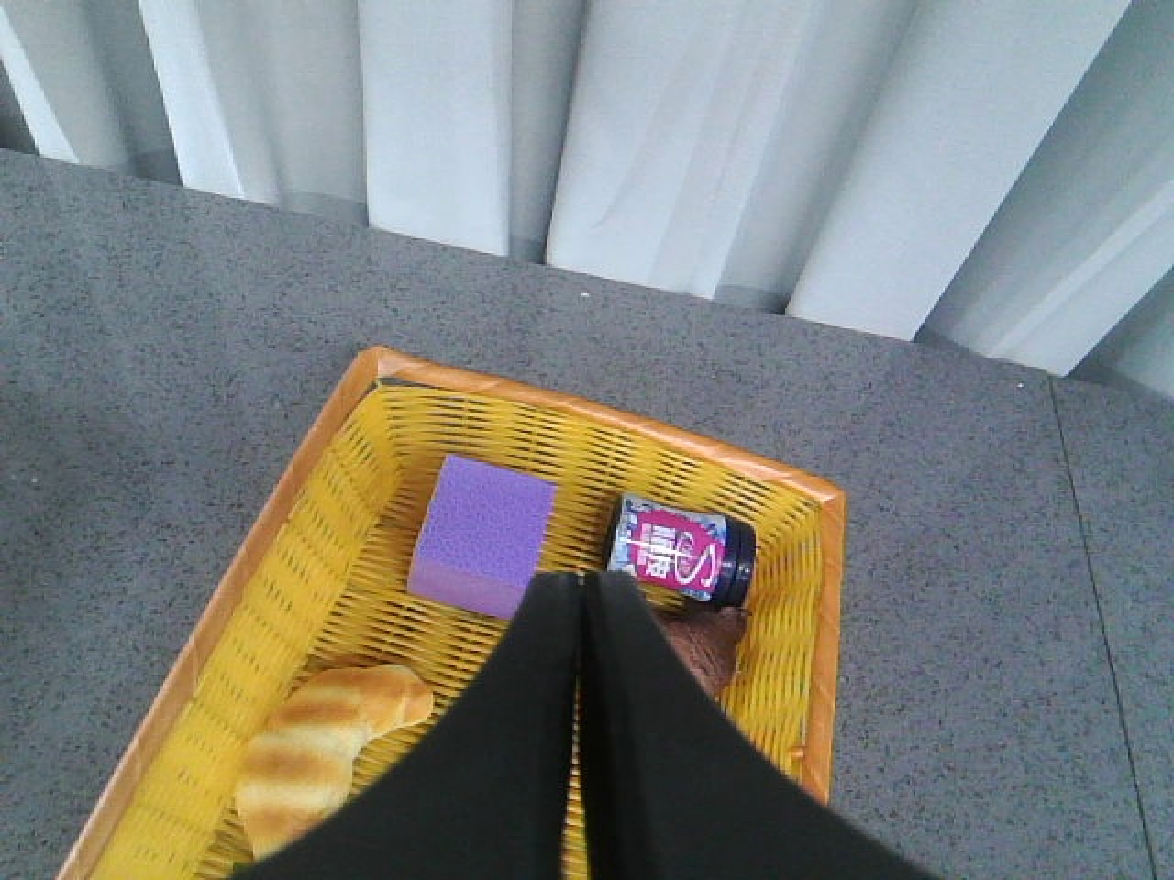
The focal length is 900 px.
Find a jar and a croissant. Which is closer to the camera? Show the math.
Jar: at (694, 554), depth ≈ 48.6 cm
Croissant: at (299, 761), depth ≈ 39.7 cm
Compare the depths: 39.7 < 48.6
Answer: croissant
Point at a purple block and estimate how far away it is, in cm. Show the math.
Position in the image: (483, 532)
Endpoints: (462, 605), (501, 468)
Size in the image = √((501 − 462)² + (605 − 468)²) = 142 px
Physical size ≈ 7.4 cm
Distance = focal length × physical size ÷ size in the image = 900 × 7.4 ÷ 142 = 46.9 cm
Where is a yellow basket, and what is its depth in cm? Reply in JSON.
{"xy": [312, 596], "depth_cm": 46.0}
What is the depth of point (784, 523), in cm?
51.8
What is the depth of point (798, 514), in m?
0.514
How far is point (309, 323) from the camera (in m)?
0.586
